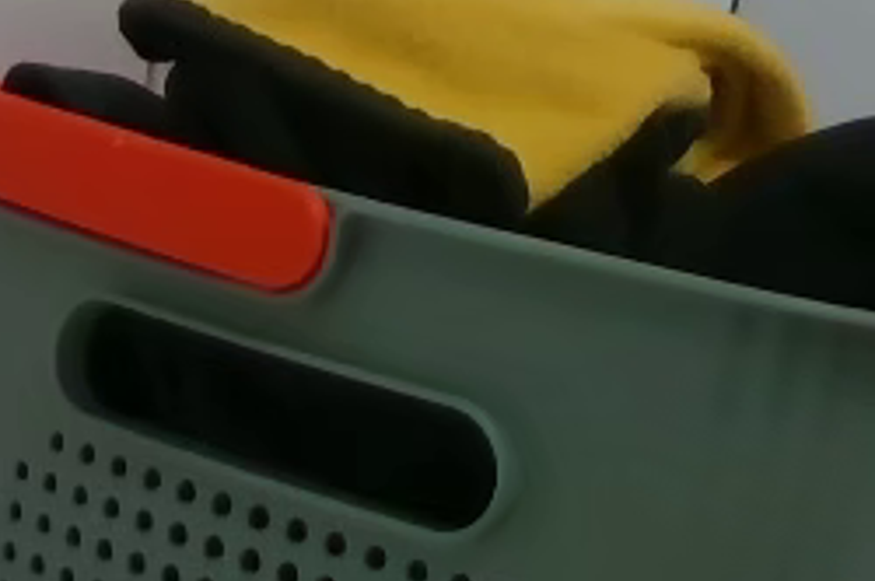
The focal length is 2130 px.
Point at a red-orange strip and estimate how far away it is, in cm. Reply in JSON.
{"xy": [222, 218], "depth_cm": 45.2}
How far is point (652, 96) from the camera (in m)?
0.514
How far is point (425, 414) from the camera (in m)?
0.441
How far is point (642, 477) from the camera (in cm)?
42.5
